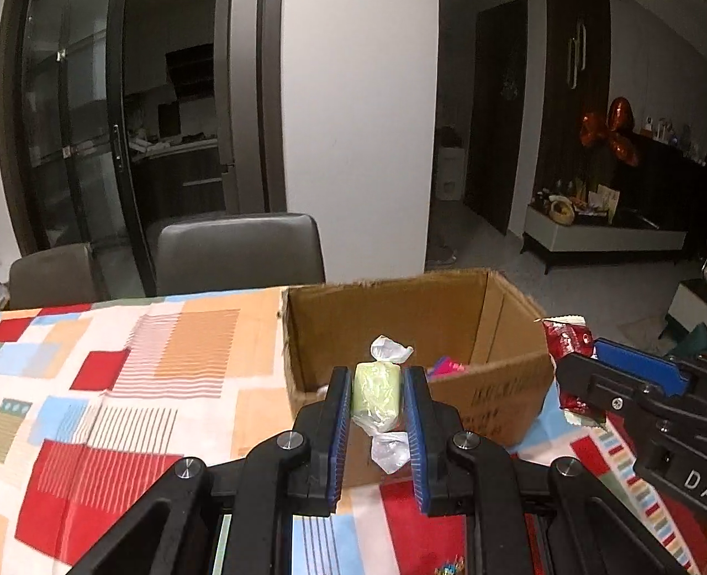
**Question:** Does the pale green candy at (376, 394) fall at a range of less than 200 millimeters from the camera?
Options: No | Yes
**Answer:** Yes

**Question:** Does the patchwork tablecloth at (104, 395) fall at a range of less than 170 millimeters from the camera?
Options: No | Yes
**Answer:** No

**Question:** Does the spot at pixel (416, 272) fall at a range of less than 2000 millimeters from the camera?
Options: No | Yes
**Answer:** Yes

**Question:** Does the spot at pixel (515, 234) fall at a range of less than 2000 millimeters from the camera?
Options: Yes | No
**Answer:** No

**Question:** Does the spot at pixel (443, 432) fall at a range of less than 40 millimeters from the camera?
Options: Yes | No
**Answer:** No

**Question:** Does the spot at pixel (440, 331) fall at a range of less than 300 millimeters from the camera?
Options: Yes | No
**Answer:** No

